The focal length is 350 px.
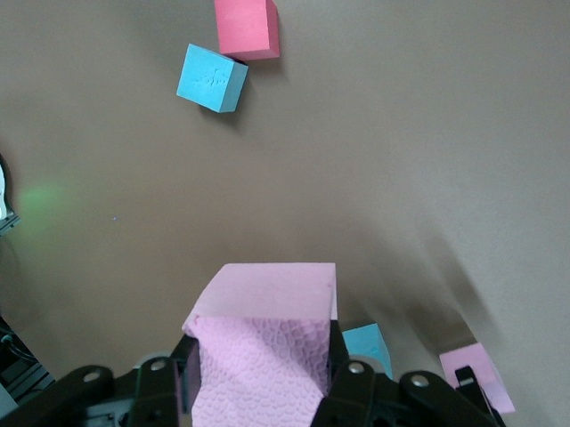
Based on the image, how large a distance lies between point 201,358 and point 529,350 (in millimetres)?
555

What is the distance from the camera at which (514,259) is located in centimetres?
46.9

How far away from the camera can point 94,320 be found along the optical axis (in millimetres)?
636

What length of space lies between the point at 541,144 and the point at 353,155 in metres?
0.228

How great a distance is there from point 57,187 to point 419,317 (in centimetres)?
61.3

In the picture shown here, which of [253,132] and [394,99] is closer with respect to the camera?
[394,99]

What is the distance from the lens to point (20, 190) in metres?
0.578

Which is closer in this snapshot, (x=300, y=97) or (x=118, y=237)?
(x=300, y=97)

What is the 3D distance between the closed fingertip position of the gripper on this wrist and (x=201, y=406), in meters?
0.038

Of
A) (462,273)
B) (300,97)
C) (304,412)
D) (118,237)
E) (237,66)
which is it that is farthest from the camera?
(118,237)

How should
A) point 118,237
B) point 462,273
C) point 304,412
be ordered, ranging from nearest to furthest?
point 304,412 → point 462,273 → point 118,237

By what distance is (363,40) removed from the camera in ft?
1.379

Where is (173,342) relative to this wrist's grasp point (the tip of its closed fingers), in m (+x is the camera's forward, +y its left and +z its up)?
(0.455, 0.196, -0.163)

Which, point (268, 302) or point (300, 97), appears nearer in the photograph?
point (268, 302)

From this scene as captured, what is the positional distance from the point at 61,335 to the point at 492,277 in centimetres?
76.3

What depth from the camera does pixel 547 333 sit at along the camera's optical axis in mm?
493

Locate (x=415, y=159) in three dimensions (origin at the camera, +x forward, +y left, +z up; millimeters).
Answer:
(452, -168, 76)

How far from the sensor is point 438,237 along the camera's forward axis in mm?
478

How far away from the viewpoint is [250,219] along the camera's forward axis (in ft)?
1.702

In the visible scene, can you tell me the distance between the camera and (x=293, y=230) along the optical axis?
51.3cm

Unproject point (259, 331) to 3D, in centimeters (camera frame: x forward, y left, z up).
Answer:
(13.2, 1.1, -4.4)

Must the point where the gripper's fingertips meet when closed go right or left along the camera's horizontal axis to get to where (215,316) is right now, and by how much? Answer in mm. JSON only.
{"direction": "left", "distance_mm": 18}

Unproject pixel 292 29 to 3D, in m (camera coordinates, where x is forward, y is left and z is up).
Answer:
(0.431, -0.006, 0.236)

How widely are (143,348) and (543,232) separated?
2.200ft

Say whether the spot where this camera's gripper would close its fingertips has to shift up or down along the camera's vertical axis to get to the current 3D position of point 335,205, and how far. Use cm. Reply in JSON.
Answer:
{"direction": "up", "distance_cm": 7.8}

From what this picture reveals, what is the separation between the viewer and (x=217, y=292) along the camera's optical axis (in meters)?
0.154

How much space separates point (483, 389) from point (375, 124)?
0.346 metres
